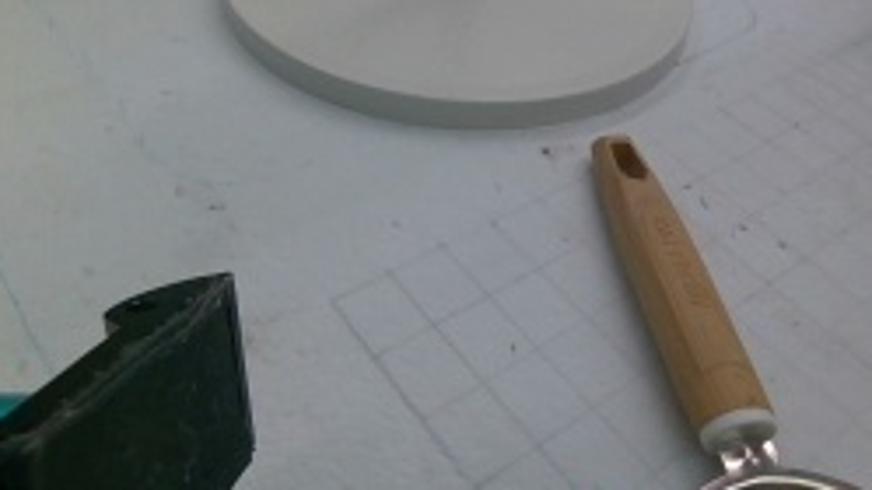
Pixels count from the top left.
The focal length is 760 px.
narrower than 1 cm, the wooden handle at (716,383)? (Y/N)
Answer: N
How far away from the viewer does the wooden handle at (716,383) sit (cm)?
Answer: 19.5 cm
